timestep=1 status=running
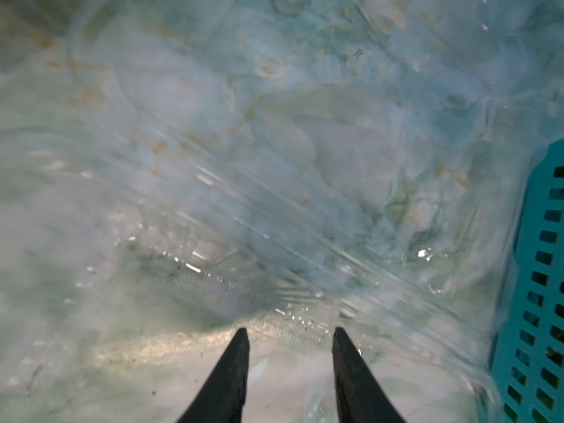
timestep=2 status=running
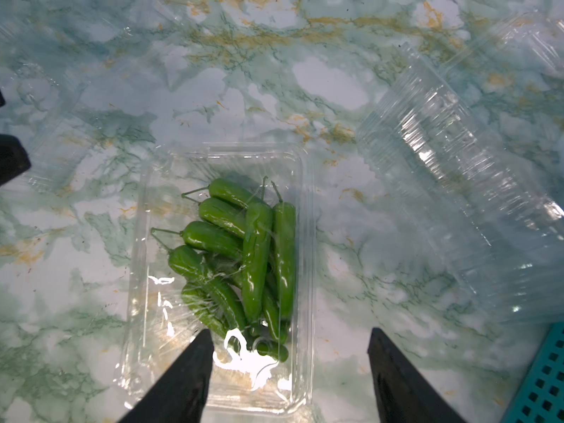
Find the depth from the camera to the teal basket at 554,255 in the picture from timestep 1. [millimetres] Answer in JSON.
{"answer_mm": 123}
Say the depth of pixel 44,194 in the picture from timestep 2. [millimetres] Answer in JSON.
{"answer_mm": 253}
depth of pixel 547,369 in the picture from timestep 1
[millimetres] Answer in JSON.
{"answer_mm": 123}
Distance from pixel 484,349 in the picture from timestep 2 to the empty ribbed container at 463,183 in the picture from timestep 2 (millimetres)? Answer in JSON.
{"answer_mm": 136}
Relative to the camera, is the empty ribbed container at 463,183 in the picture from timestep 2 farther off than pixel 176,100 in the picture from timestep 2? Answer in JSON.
{"answer": false}
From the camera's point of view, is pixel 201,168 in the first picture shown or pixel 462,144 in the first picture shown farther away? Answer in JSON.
{"answer": "pixel 462,144 in the first picture shown"}
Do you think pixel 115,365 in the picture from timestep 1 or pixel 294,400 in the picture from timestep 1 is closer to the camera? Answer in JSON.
{"answer": "pixel 115,365 in the picture from timestep 1"}
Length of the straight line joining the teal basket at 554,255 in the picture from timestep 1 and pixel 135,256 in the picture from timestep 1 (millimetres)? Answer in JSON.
{"answer_mm": 207}
